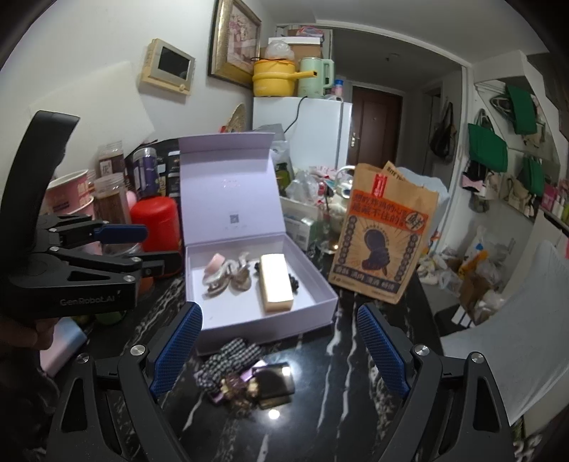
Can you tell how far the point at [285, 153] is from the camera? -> 676 millimeters.
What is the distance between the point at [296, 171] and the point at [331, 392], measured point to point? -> 953 millimeters.
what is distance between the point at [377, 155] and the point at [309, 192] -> 3522 millimeters.
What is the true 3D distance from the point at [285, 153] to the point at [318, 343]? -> 581 millimeters.
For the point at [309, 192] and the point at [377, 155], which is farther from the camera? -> The point at [377, 155].
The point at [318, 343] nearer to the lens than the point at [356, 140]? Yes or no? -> Yes.
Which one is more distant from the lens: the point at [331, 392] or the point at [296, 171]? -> The point at [296, 171].
